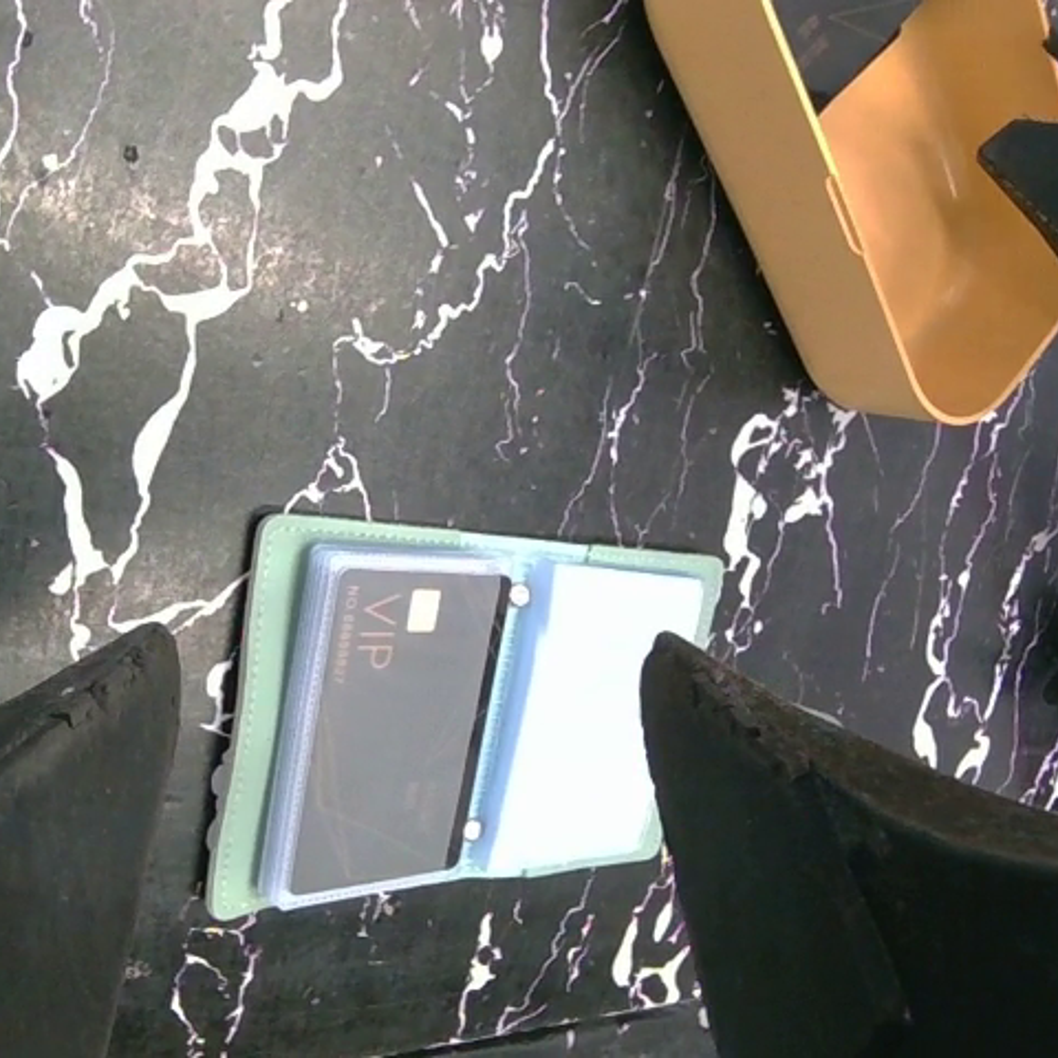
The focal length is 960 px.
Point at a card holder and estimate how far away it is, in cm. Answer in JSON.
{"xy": [435, 770], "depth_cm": 25.7}
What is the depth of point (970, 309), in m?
0.327
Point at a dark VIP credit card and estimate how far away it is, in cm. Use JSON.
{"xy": [408, 651], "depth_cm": 24.4}
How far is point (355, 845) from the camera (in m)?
0.247
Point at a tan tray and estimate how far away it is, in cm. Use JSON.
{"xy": [922, 287], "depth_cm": 32.9}
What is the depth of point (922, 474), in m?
0.361
